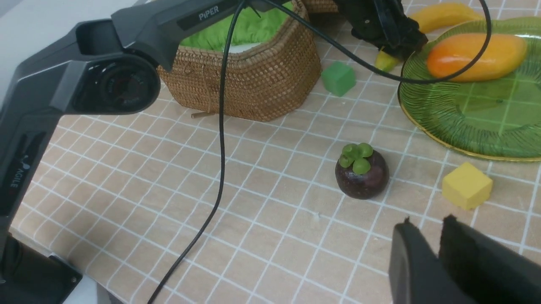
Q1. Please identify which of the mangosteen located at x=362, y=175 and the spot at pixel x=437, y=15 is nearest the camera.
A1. mangosteen located at x=362, y=175

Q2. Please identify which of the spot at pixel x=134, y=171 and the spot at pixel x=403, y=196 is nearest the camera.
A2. spot at pixel x=403, y=196

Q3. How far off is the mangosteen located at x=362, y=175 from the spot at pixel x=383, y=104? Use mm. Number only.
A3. 165

